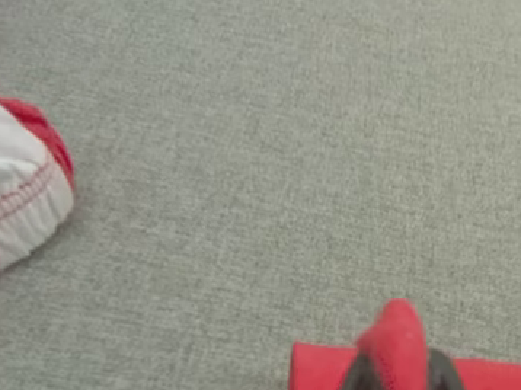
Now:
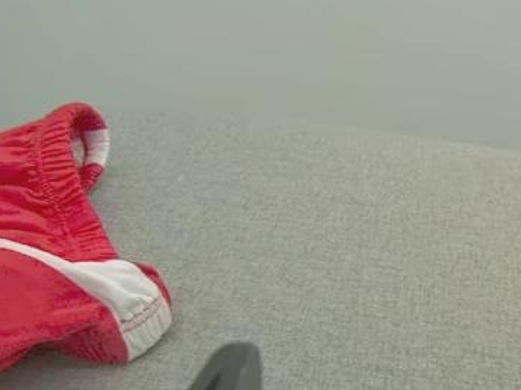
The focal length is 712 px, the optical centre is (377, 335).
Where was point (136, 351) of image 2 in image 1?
[10, 255]
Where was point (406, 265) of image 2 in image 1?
[438, 129]
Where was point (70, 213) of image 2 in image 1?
out of view
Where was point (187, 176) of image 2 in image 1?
out of view
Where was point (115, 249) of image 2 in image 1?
out of view
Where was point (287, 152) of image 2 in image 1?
out of view
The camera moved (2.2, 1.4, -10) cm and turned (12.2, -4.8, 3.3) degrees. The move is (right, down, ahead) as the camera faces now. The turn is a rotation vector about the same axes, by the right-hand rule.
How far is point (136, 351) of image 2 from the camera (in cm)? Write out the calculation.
Match in image 1: (10, 255)
Lens distortion: small
Without the rotation = (10, 255) rotated by (-12.2, 4.8, -3.3) degrees = (83, 426)
Disparity in y = 426 - 351 = 75 px
Pixels from centre = 426 - 335 = 91 px
Depth = (focal length × move down - pixels from centre × move ahead) / disparity = (712 × 1.4 - 91 × (-10)) / 75 = (996.8 - (-910)) / 75 = 1906.8 / 75 = 25.4 cm
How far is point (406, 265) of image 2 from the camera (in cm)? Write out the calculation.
Match in image 1: (438, 129)
Lens distortion: small
Without the rotation = (438, 129) rotated by (-12.2, 4.8, -3.3) degrees = (488, 280)
Disparity in x = 488 - 406 = 82 px
Pixels from centre = 488 - 377 = 111 px
Depth = (focal length × move right - pixels from centre × move ahead) / disparity = (712 × 2.2 - 111 × (-10)) / 82 = (1566.4 - (-1110)) / 82 = 2676.4 / 82 = 32.6 cm
